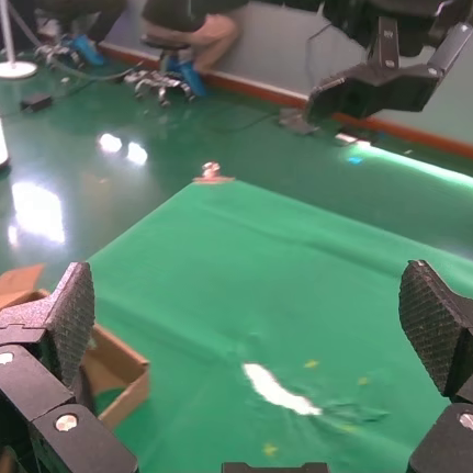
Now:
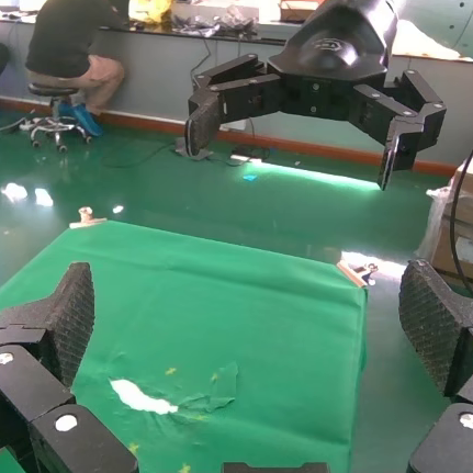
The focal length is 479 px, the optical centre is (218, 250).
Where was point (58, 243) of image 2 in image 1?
[181, 196]
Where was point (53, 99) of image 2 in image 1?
[163, 53]
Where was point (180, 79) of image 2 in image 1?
[294, 47]
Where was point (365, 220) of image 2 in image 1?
out of view
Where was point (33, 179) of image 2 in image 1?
[129, 132]
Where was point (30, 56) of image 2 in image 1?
[147, 6]
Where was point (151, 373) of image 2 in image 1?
[289, 363]
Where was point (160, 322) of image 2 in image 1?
[297, 304]
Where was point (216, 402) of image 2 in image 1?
[367, 413]
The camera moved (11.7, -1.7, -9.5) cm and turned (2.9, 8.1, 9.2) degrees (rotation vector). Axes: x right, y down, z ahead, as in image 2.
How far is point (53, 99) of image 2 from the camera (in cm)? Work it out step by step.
Same point in image 1: (163, 53)
Lens distortion: small
Corrected for the turn = (163, 53) rotated by (-2.9, -8.1, -9.2) degrees = (65, 92)
Disparity in x = 65 - 53 = 12 px
Pixels from centre = 65 - 218 = -153 px
Depth = (focal length * move right - pixels from centre * move ahead) / disparity = (479 * 11.7 - (-153) * (-9.5)) / 12 = (5604.3 - 1453.5) / 12 = 4150.8 / 12 = 345.9 cm
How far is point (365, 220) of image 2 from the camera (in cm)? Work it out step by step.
Same point in image 1: out of view, so can't triangulate
Depth ~ 260.5 cm
